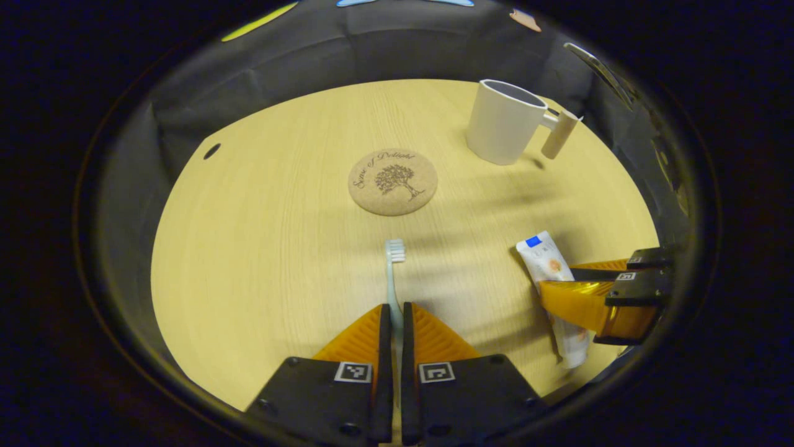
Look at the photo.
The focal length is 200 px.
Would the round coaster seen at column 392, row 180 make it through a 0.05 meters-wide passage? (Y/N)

N

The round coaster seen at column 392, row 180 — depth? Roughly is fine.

19 centimeters

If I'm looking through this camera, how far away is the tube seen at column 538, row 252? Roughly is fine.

14 centimeters

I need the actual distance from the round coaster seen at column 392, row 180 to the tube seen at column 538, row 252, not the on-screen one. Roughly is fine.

16 centimeters

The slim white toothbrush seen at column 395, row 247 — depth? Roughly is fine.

17 centimeters

